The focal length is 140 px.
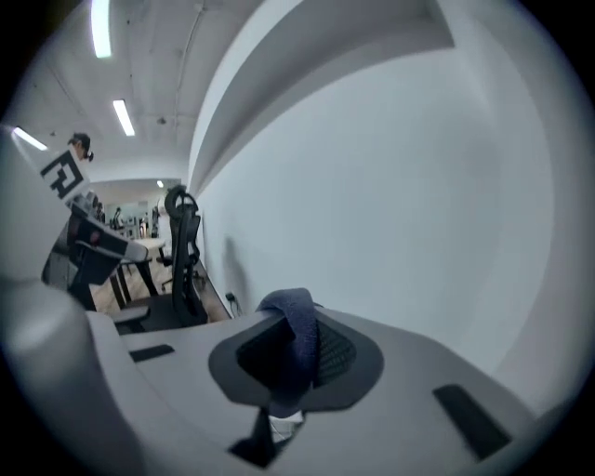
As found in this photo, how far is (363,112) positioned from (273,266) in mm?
508

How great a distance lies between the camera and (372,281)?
9.93 inches

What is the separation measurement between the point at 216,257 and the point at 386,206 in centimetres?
140.3

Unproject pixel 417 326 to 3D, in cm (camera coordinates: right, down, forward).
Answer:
(21.9, 16.5, 18.7)

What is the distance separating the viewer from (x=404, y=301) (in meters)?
0.207

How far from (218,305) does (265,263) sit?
128.8cm

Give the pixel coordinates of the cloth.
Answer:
(298,346)

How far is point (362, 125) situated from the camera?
21.9 centimetres

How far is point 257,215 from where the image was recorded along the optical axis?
0.556 meters

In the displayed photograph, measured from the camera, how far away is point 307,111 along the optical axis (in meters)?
0.306

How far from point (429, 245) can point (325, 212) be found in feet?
0.701

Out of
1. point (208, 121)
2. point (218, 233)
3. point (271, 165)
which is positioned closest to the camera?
point (271, 165)

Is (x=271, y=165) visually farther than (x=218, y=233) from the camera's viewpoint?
No

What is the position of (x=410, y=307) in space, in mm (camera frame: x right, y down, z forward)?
(200, 126, 200)

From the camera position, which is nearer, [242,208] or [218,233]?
[242,208]

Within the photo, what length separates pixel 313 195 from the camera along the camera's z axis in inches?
13.19

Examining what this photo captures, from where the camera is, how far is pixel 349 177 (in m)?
0.262

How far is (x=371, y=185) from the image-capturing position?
23.3cm
